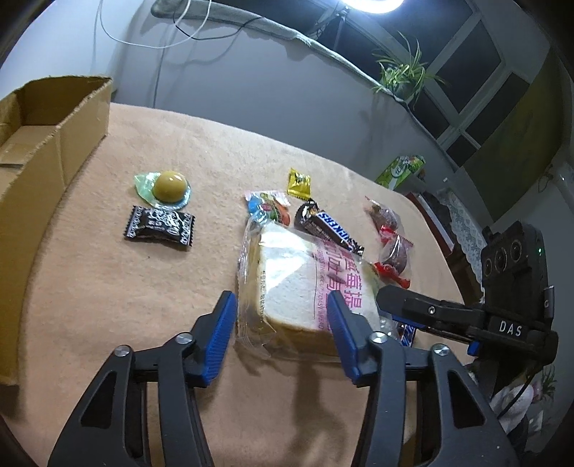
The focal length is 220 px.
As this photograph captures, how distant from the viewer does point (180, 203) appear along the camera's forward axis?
16.1cm

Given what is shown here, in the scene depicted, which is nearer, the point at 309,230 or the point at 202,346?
the point at 202,346

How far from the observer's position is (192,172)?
18.7 cm

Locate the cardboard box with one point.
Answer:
(43,144)

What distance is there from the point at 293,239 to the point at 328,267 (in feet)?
0.097

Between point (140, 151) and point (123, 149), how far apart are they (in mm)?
18

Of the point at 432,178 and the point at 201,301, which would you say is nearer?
the point at 201,301

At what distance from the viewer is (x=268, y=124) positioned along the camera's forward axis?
0.651 m

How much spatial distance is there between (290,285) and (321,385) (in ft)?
0.265

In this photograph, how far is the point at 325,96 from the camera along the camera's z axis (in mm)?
593

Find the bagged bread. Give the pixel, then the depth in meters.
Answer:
(305,284), 0.125 meters

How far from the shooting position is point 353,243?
22.2 centimetres

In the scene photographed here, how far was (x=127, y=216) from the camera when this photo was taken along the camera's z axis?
131 millimetres

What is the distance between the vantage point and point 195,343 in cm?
7.2

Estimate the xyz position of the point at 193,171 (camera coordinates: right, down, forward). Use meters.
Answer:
(-0.083, -0.063, 0.188)

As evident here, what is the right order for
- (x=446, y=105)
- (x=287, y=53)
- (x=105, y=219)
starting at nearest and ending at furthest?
(x=105, y=219)
(x=287, y=53)
(x=446, y=105)

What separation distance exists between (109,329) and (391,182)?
101.2cm

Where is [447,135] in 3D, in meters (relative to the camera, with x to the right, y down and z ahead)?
(1.566, -0.984, 1.491)

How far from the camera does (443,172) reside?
3.060ft
